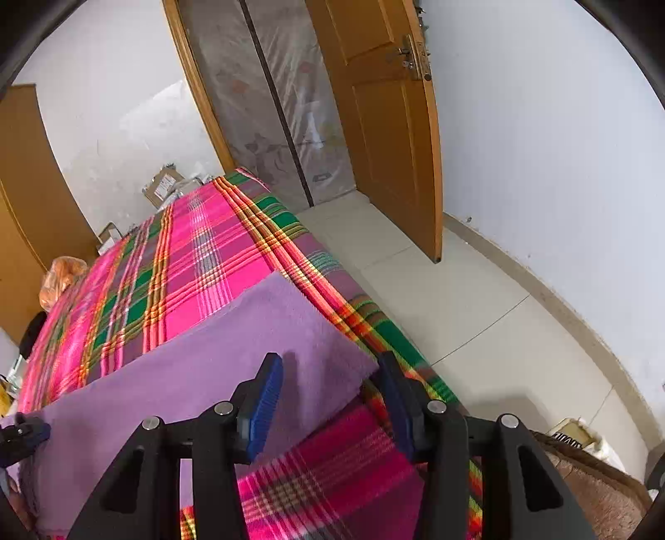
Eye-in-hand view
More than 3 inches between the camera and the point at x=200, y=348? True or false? True
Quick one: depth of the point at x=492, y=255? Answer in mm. 1040 millimeters.
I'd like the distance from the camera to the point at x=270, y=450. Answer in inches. It's roughly 4.2 inches from the lens.
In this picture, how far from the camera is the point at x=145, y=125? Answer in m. It's 0.873 meters away.
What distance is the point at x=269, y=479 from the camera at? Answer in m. Looks like 0.097 meters.
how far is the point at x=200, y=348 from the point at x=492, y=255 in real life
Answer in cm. It's about 125.7 centimeters.
